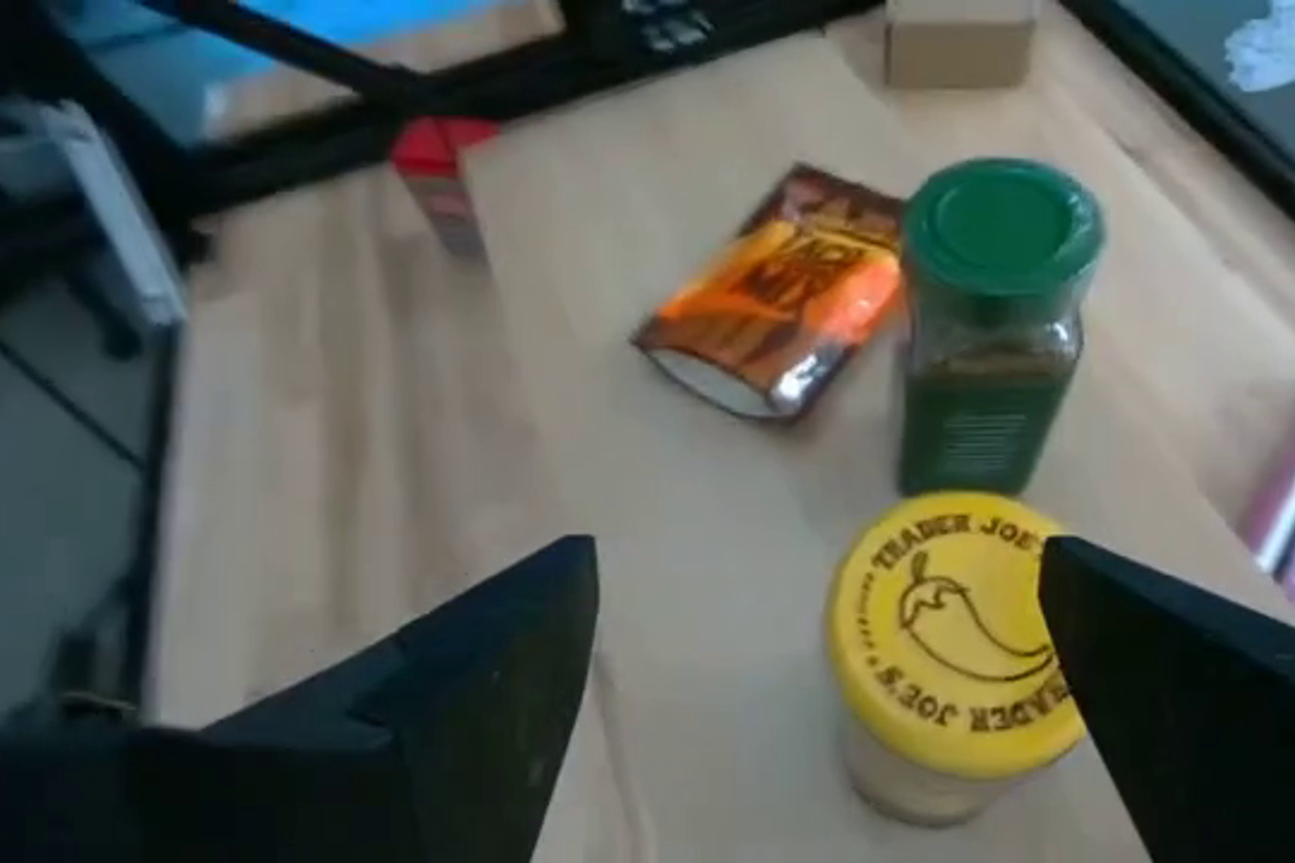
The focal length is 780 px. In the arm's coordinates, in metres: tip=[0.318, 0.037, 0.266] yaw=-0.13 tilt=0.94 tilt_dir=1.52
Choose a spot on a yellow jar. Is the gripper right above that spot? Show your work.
Yellow jar: at (962, 629)
Spot straight below the gripper: (829, 628)
Offset right in the image ≈ 0.021 m
Offset up in the image ≈ -0.001 m
Image right, in the arm's axes = (cos(yaw), sin(yaw)) = (cos(-0.13), sin(-0.13)) = (0.992, -0.130)
Image up, in the arm's axes = (-sin(yaw), cos(yaw)) = (0.130, 0.992)
Move = offset right × image right + offset up × image up = 0.021 × (0.992, -0.130) + (-0.001) × (0.130, 0.992) = (0.021, -0.004) m
New position = tip + move = (0.318, 0.037) + (0.021, -0.004) = (0.339, 0.033) m
Distance to move = √(0.021² + (-0.004)²) = 0.021 m
Lined up (within 0.02 m)? 0.021 ≥ 0.02, so no
